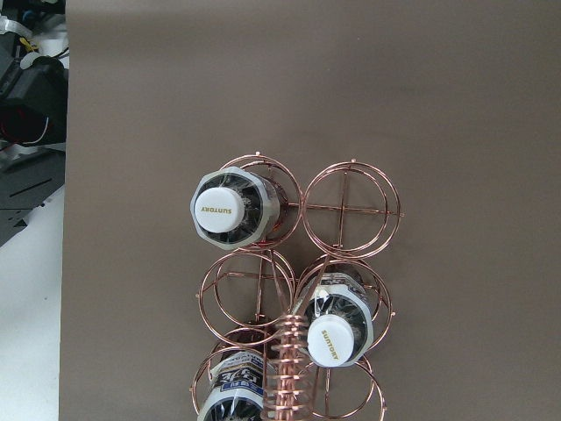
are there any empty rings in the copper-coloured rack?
yes, some of the rings have no bottle in them.

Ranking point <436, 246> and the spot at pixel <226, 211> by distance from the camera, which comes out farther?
point <436, 246>

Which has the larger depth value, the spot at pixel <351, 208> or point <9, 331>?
point <9, 331>

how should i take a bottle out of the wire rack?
hold the rack steady and pull the bottle straight out of its ring so it doesn't snag on the wire.

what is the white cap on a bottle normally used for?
it's for closing the bottle so the contents don't spill.

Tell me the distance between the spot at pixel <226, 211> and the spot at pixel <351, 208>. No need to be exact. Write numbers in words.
twenty-four centimetres

